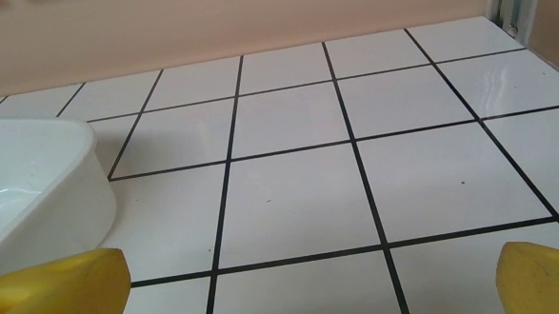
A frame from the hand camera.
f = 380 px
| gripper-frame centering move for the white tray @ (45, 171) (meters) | left 0.200 / down 0.086 |
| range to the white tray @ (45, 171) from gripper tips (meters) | 0.277 |
